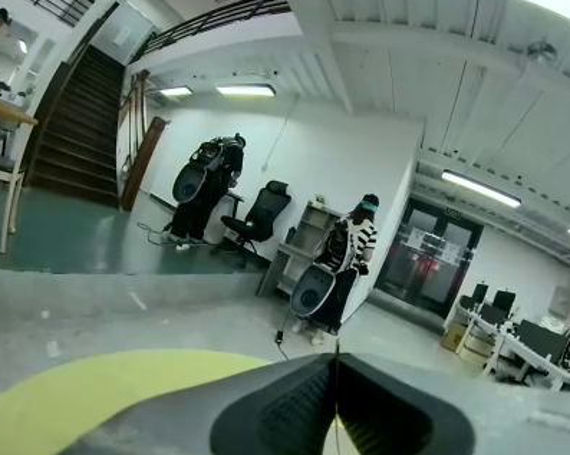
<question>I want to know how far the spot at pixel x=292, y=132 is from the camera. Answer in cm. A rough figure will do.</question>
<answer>Its depth is about 331 centimeters.</answer>
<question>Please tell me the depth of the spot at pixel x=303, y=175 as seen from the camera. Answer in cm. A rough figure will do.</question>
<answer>Approximately 305 centimeters.</answer>
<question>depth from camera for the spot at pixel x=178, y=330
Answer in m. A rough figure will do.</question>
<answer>Estimated at 1.52 meters.</answer>
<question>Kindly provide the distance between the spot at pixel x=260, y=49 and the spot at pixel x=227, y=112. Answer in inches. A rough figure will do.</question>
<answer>roughly 76 inches</answer>
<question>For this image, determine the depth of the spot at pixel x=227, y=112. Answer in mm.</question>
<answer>4112 millimeters, roughly.</answer>
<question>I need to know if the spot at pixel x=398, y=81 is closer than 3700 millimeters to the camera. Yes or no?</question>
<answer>yes</answer>
